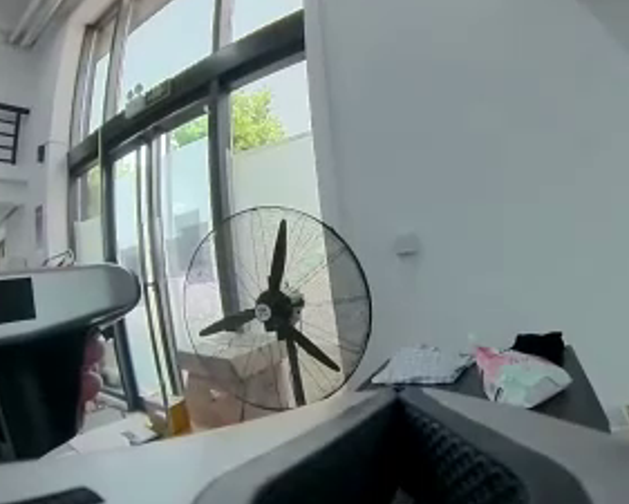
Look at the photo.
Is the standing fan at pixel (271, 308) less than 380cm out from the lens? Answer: yes
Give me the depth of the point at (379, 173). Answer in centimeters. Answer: Close to 162.2cm.
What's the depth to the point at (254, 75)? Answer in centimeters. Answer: Its depth is about 259.0cm.
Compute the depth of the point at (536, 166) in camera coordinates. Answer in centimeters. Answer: The camera is 121.9cm from the point at (536, 166).
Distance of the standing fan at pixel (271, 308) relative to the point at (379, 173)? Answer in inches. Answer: It comes to 32.2in.
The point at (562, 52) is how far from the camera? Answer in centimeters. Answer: Its depth is about 109.5cm.
